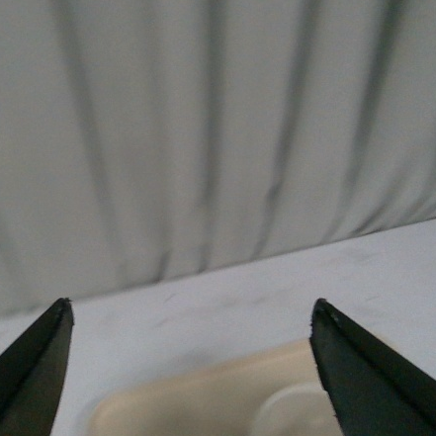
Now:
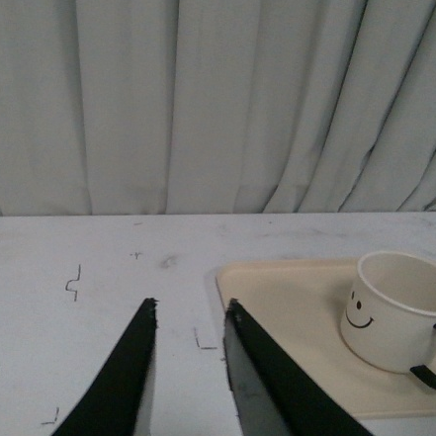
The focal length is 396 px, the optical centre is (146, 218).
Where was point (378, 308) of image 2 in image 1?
out of view
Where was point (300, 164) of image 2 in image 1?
[187, 227]
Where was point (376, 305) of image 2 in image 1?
out of view
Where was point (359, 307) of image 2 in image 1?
out of view
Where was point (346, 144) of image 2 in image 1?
[238, 194]
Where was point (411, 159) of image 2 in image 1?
[323, 193]
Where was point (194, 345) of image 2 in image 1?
out of view
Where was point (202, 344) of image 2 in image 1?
out of view
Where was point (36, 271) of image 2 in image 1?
out of view
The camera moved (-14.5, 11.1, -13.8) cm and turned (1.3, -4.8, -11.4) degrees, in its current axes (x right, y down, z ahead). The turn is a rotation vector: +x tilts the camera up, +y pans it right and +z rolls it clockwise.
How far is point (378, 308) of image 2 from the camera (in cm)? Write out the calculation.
In image 1: out of view, so can't triangulate
Depth by eye ~ 34.6 cm
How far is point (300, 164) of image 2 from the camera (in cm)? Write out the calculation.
In image 1: (187, 227)
Lens distortion: small
With the camera's turn undone = (187, 227) rotated by (-1.3, 4.8, 11.4) degrees = (217, 247)
Parallax in x = 217 - 300 = -83 px
Pixels from centre = 217 - 146 = 71 px
Depth = (focal length * move right - pixels from centre * move ahead) / parallax = (396 * (-14.5) - 71 * (-13.8)) / (-83) = (-5742 - (-979.8)) / (-83) = -4762.2 / (-83) = 57.4 cm
